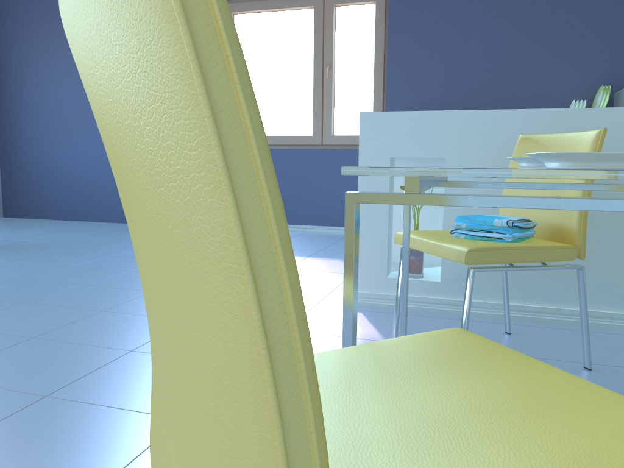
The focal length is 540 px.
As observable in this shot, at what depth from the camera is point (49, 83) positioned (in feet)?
17.2

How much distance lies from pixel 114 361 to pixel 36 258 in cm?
200

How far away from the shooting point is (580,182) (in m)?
1.52

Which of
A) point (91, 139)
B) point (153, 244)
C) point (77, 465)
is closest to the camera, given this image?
point (153, 244)

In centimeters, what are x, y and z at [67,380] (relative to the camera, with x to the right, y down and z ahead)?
(-67, 40, 147)

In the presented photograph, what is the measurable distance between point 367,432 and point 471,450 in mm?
84

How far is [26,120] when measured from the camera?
17.6 feet

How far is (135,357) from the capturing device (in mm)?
1650

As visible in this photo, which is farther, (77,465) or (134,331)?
(134,331)

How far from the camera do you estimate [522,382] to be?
54 cm

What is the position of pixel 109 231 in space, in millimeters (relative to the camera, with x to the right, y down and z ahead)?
(-1703, -18, 4555)

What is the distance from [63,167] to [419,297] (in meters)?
4.33

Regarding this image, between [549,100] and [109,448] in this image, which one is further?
[549,100]

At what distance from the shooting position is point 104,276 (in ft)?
9.14

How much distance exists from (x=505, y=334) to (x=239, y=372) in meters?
1.86

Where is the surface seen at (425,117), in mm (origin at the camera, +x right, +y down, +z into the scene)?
(440, -452, 2103)

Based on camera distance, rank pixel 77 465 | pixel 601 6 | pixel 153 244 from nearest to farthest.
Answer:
pixel 153 244 → pixel 77 465 → pixel 601 6

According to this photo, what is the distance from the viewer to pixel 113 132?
294mm

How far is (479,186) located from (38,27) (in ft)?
17.3

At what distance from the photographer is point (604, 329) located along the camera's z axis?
1977 mm

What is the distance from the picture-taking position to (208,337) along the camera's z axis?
245mm

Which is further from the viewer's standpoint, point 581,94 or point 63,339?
point 581,94

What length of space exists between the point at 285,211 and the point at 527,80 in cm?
215
